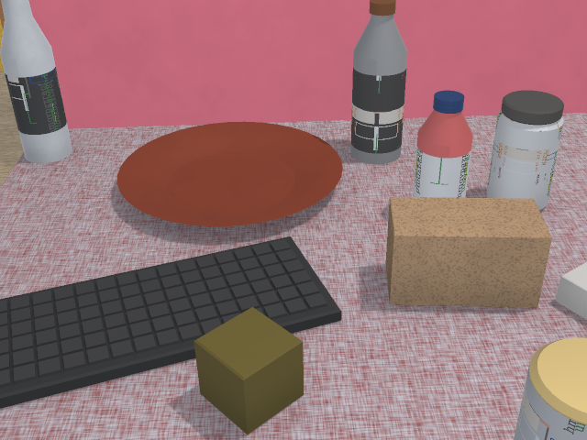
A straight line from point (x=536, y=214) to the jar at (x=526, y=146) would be 13 cm long.
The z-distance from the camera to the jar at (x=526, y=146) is 73 cm.
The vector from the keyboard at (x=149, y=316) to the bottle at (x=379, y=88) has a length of 39 cm.
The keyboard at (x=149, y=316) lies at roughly 62 cm from the camera.
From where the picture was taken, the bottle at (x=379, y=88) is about 83 cm away.
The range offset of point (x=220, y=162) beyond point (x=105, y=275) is 19 cm.
